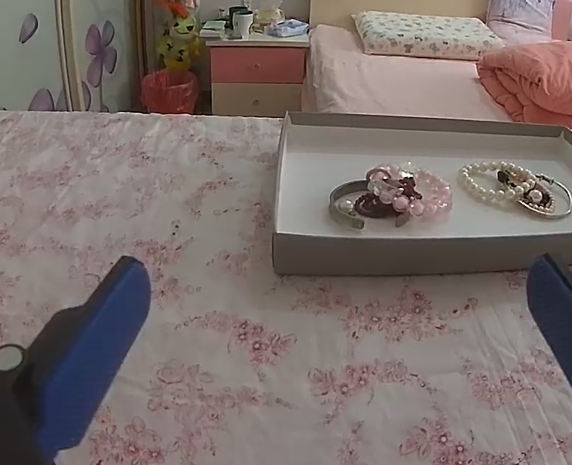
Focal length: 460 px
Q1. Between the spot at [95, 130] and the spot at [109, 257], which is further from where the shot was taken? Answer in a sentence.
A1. The spot at [95, 130] is further away.

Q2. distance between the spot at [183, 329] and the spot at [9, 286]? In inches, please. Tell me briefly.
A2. Straight line: 5.3 inches.

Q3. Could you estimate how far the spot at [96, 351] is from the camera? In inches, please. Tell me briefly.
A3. Approximately 3.4 inches.

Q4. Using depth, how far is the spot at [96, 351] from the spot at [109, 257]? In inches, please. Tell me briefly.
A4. Close to 10.0 inches.

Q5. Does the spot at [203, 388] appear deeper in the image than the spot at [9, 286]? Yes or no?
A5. no

